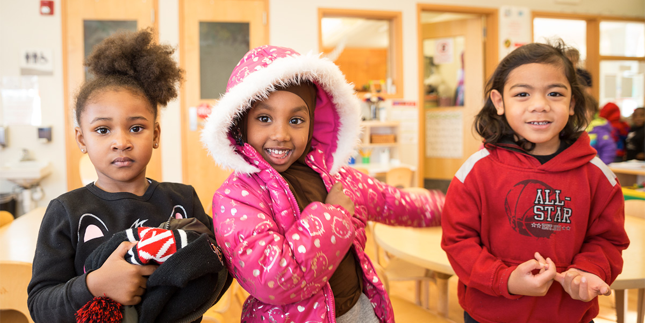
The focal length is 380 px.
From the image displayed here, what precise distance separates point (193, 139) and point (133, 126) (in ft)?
11.6

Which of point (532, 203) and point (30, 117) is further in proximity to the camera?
point (30, 117)

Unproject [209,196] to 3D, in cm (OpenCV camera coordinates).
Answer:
(-132, 41, 441)

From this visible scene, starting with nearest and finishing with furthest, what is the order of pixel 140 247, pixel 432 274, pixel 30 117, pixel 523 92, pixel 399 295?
1. pixel 140 247
2. pixel 523 92
3. pixel 432 274
4. pixel 399 295
5. pixel 30 117

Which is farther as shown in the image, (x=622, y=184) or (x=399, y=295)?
(x=622, y=184)

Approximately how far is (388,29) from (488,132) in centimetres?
427

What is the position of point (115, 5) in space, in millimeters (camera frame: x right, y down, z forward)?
(-2237, -1684, 4078)

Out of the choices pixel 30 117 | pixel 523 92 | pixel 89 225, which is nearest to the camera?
pixel 89 225

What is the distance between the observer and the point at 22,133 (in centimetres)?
397

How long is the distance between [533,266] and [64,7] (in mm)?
4850

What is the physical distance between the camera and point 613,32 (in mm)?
5895

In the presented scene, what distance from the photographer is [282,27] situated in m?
4.47

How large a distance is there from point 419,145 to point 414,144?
0.07 m

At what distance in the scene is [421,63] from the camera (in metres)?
4.91

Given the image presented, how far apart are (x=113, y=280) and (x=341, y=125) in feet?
2.20

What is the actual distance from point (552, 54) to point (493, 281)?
61 centimetres

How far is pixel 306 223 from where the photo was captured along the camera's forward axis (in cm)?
77

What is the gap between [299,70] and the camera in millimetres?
875

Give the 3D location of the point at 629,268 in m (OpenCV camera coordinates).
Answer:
(1.01, 0.35, 1.25)

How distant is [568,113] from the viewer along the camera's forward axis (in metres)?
1.00

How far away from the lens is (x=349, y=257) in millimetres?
960

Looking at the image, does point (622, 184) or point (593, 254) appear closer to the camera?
point (593, 254)

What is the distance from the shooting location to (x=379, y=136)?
4578mm
